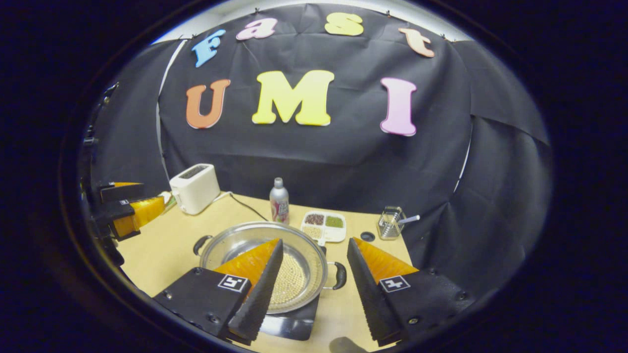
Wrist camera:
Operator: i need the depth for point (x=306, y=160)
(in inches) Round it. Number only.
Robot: 28
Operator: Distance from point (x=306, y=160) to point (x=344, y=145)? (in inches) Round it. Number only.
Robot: 7
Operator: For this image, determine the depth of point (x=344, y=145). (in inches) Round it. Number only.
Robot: 26
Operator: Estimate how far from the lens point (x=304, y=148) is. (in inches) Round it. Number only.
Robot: 27
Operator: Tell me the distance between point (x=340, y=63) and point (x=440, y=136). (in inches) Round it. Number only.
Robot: 23
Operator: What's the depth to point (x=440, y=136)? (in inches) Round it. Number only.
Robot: 22
